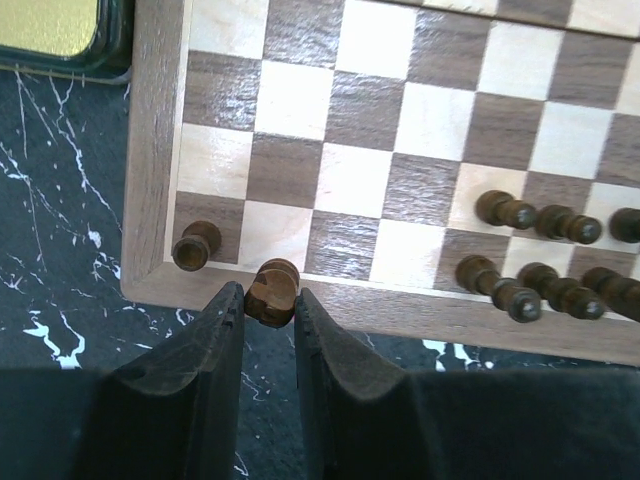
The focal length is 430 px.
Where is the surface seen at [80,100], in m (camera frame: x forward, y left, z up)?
(0.196, 0.115, 0.067)

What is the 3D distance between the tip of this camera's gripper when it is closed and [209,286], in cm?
5.9

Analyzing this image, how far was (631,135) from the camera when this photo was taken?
202mm

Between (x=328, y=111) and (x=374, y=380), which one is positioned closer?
(x=374, y=380)

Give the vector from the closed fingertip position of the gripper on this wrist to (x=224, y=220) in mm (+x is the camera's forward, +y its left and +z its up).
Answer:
(43, 25, 28)

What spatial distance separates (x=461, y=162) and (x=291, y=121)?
77mm

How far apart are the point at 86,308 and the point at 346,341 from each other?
17.8 centimetres

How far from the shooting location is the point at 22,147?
0.197m

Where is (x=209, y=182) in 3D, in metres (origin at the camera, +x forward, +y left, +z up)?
(0.187, 0.049, 0.025)

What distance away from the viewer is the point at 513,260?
0.209m

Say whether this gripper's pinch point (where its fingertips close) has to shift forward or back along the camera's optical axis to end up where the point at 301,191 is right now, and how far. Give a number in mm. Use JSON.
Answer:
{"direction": "forward", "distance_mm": 44}

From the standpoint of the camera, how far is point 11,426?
2.9 centimetres

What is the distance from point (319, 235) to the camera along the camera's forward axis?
197mm

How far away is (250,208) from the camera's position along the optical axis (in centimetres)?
19.1

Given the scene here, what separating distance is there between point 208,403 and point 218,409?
14 mm

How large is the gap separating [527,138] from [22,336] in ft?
0.882

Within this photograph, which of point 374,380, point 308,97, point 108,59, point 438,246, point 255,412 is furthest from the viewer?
point 255,412

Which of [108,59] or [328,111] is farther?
[328,111]

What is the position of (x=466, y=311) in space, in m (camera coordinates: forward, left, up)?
(0.213, -0.069, -0.034)

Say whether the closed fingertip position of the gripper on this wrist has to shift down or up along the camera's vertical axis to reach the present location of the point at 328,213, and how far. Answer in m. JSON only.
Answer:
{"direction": "up", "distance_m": 0.031}

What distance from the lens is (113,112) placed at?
0.654 feet

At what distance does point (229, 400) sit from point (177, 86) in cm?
13.0

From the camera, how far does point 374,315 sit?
0.685 ft

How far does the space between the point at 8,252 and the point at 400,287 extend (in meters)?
0.198

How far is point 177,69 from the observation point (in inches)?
6.90

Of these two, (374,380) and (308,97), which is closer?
(374,380)

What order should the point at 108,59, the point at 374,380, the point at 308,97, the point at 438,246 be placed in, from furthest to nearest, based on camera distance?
the point at 438,246 > the point at 308,97 > the point at 108,59 > the point at 374,380
